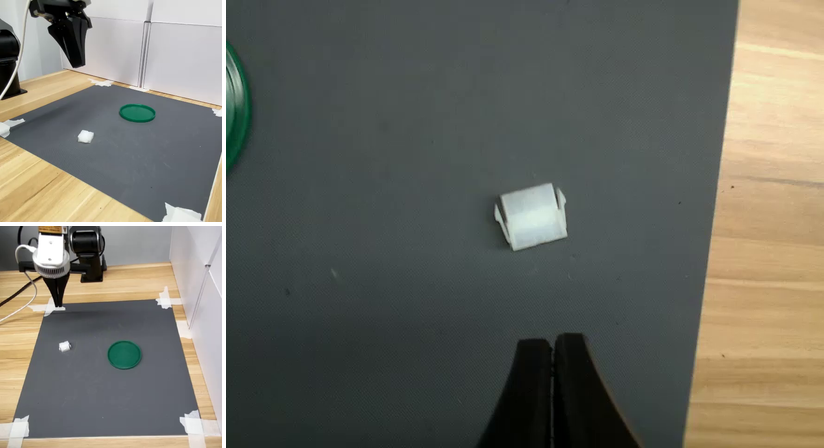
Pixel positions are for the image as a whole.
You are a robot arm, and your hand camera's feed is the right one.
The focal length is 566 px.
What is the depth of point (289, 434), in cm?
24.4
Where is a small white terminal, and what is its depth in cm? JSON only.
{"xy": [533, 218], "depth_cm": 24.1}
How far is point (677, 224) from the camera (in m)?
0.263
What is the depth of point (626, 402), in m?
0.267
